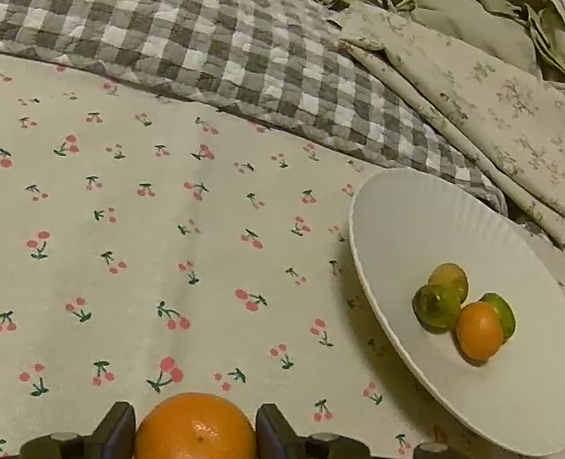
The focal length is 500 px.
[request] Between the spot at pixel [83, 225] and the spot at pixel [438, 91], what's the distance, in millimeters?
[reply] roughly 336mm
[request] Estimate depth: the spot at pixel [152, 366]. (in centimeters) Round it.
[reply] roughly 20cm
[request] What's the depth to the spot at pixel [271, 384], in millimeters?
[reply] roughly 226mm
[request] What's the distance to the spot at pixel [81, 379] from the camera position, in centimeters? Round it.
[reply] roughly 18cm
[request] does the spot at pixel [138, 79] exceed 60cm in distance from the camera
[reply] nope
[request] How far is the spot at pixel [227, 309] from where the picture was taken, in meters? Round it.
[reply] roughly 0.24m
